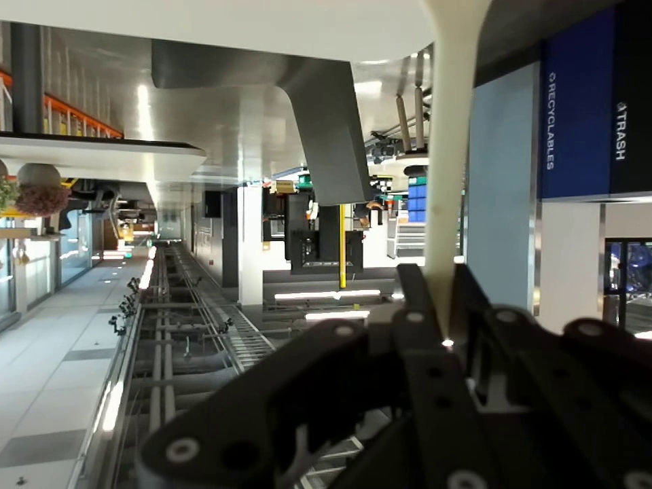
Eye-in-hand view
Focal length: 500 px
[request] Compared with the handle at column 450, row 149, is pixel column 602, row 96 farther from the camera? (yes/no)
[reply] yes
[request] Next: pixel column 524, row 75 or pixel column 183, row 45, which is closer to the camera?
[reply] pixel column 183, row 45
[request] Could you tell me how far apart the handle at column 450, row 149 and pixel column 375, row 80 really are?
[reply] approx. 10 feet
[request] Estimate how far from the lens pixel column 521, row 257 is.
[reply] approx. 8 feet
